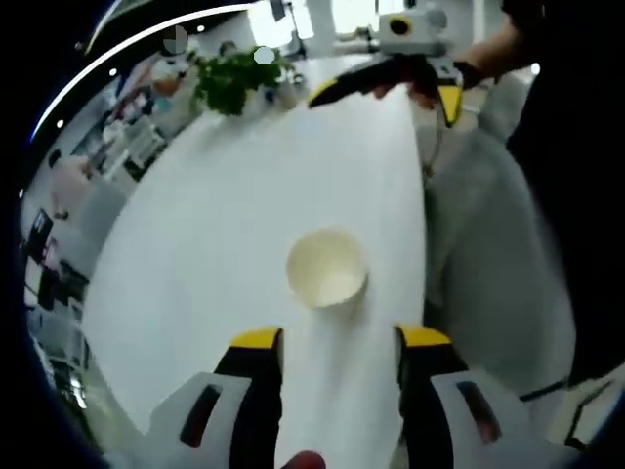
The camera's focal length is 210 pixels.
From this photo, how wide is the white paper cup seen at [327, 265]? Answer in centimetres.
roughly 7.0 centimetres
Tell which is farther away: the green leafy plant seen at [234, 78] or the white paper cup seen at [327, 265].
The green leafy plant is farther.
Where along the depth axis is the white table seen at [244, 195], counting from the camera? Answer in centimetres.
41.6 centimetres or so.
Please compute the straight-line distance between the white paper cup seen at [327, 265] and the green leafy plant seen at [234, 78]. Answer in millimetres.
approx 660 millimetres
